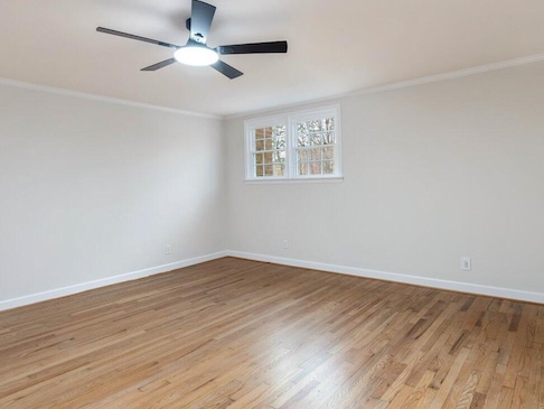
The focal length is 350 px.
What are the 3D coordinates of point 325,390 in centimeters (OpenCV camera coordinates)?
(33, 117, 225)

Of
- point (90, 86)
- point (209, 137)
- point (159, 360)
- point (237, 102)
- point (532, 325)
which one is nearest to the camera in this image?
point (159, 360)

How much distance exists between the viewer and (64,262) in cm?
431

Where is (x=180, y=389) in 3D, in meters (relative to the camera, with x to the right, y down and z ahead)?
(-0.59, 1.19, 2.28)

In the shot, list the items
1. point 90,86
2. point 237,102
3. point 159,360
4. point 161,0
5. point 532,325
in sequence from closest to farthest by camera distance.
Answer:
1. point 161,0
2. point 159,360
3. point 532,325
4. point 90,86
5. point 237,102

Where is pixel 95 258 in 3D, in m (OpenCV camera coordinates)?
(-2.36, 0.71, 4.60)

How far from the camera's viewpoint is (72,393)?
7.39 ft

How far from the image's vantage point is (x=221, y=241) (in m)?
6.38

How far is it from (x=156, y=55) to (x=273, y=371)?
290cm

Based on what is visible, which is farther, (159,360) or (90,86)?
(90,86)

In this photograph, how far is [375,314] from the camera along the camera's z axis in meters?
3.51

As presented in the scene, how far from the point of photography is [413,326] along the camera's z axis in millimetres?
3203

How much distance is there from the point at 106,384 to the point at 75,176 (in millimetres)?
2934

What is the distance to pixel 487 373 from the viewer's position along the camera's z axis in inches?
95.5

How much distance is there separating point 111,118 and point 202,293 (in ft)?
8.85

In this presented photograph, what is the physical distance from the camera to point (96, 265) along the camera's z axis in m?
4.62

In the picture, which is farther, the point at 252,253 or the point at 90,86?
the point at 252,253

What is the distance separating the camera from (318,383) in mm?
2327

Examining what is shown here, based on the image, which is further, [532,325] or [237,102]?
[237,102]

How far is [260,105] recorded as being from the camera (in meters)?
5.44

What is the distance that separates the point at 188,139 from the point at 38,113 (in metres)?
2.20

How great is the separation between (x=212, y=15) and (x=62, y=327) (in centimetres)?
312

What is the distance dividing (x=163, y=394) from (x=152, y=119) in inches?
160
